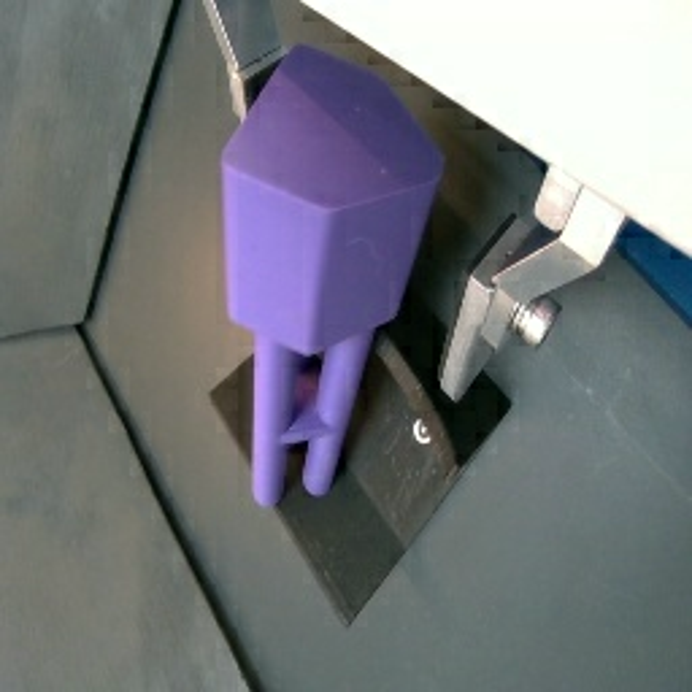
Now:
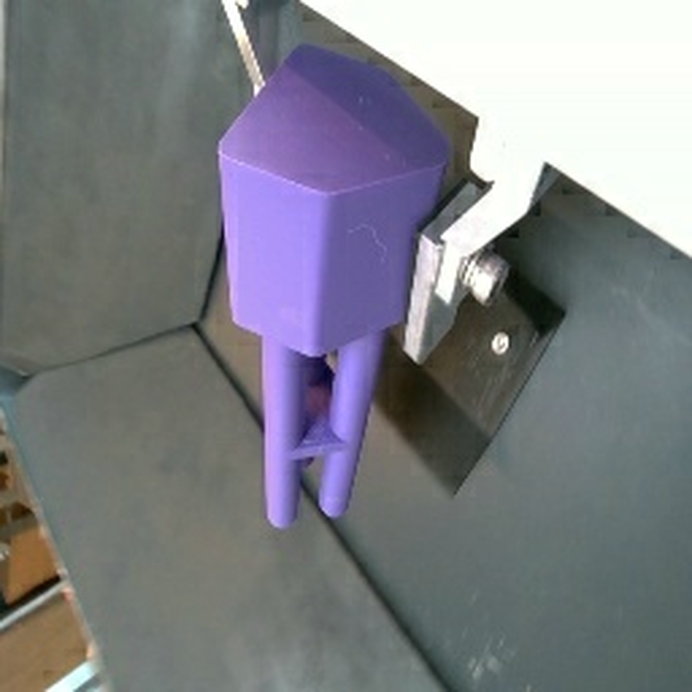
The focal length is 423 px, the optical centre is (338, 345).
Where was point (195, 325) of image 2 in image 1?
[80, 327]
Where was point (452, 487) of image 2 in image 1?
[347, 616]
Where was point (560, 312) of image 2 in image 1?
[506, 403]
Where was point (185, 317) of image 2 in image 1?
[66, 316]
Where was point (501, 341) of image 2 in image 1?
[425, 428]
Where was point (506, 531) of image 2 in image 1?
[418, 666]
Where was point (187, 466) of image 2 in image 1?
[44, 506]
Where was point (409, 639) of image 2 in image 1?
out of view
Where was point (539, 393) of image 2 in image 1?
[469, 501]
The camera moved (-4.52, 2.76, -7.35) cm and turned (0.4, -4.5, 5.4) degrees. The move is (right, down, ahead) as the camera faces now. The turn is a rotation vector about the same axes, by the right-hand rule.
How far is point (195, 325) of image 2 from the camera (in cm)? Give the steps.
Same point in image 1: (80, 327)
Lens distortion: small
With the camera's turn undone = (80, 327) rotated by (-0.4, 4.5, -5.4) degrees = (123, 352)
Disparity in x = 123 - 195 = -72 px
Pixels from centre = 123 - 338 = -215 px
Depth = (focal length * move right - pixels from centre * move ahead) / disparity = (423 * (-4.52) - (-215) * (-7.35)) / (-72) = (-1911.96 - 1580.25) / (-72) = -3492.21 / (-72) = 48.5 cm
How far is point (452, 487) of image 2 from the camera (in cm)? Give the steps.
Same point in image 1: (347, 616)
Lens distortion: small, but non-square pixels can throw off triangulation
Depth: about 27.1 cm
